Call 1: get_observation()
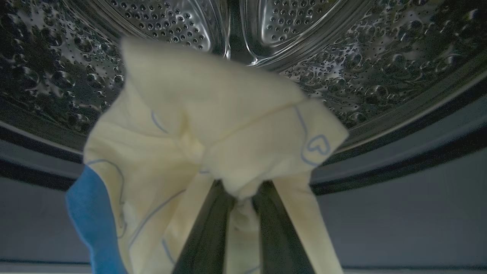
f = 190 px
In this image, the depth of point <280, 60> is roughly 36.5 cm.
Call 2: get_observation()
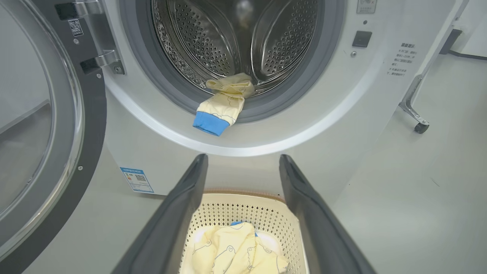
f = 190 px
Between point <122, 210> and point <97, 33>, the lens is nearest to point <97, 33>.
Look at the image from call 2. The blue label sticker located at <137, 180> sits 51.1 cm from the camera.
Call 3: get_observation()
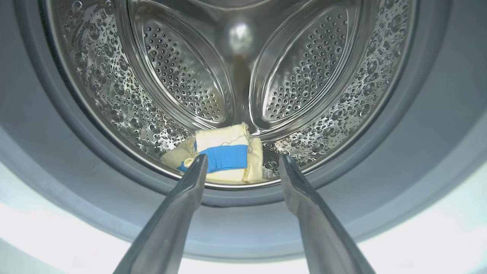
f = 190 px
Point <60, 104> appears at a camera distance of 15.6 cm.
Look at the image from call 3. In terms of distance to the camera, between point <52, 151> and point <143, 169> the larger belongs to point <143, 169>.
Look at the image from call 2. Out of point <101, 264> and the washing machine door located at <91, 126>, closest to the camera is the washing machine door located at <91, 126>.
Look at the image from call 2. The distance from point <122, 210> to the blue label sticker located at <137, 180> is 11.1 cm.
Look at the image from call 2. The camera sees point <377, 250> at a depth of 46.8 cm.
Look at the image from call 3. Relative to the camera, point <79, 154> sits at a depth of 16.5 cm.
